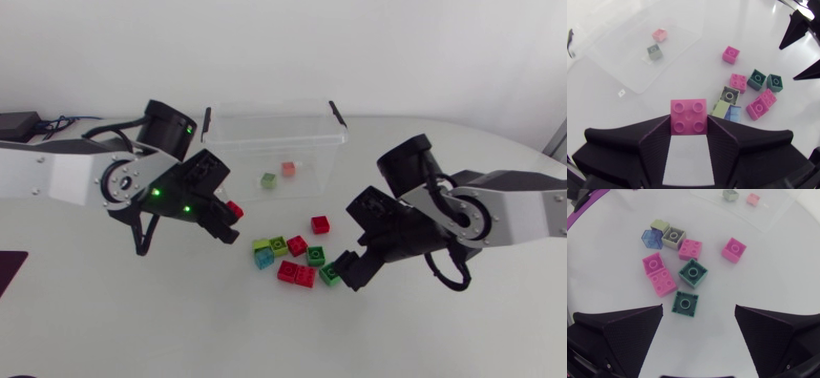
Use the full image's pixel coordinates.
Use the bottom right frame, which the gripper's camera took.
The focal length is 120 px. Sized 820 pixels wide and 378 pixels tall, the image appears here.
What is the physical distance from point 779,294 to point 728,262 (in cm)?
11.6

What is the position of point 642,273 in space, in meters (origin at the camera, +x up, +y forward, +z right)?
(0.016, 0.195, -0.090)

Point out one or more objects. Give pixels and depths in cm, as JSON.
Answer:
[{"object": "dark green brick", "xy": [686, 303], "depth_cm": 16.5}]

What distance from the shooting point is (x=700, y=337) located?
0.541 feet

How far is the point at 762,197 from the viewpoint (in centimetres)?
26.5

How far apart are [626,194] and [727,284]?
0.444 m

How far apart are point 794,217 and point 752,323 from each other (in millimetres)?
425

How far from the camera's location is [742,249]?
0.183m

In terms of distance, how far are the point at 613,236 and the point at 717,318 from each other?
0.288m

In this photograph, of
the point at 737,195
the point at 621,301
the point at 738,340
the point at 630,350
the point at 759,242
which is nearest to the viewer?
the point at 630,350

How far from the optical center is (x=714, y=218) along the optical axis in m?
0.229

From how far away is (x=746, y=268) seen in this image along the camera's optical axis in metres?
0.194

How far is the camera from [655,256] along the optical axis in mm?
182

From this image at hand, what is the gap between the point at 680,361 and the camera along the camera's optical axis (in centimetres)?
15.4

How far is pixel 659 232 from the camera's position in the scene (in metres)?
0.187

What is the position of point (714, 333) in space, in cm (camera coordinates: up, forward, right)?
(-7.5, 16.6, 3.0)

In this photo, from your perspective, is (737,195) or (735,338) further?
(737,195)

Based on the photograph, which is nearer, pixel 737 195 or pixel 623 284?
pixel 623 284
